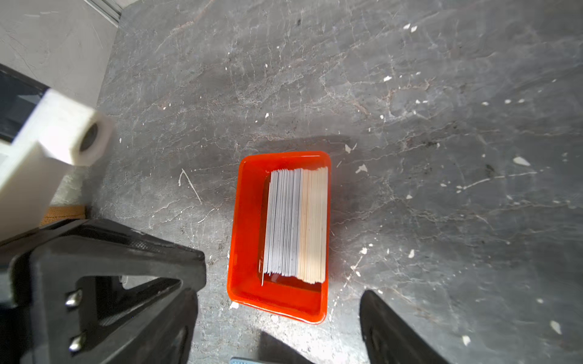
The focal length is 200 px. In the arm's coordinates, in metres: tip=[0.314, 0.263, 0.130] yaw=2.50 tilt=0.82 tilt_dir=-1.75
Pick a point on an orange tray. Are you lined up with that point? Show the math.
Orange tray: at (294, 298)
Spot straight below the gripper: (317, 273)
Gap right in the picture ≈ -0.029 m
Gap up in the picture ≈ -0.024 m
Picture right, in the arm's axes = (cos(yaw), sin(yaw)) = (cos(2.50), sin(2.50)) = (-0.801, 0.598)
Picture up, in the arm's axes = (-sin(yaw), cos(yaw)) = (-0.598, -0.801)
Move = gap right × picture right + gap up × picture up = -0.029 × (-0.801, 0.598) + (-0.024) × (-0.598, -0.801) = (0.038, 0.002) m
Goal = tip + move = (0.314, 0.263) + (0.038, 0.002) = (0.352, 0.265) m
Length of the move = √(0.038² + 0.002²) = 0.038 m
Lined up (within 0.02 m)? 0.038 ≥ 0.02, so no
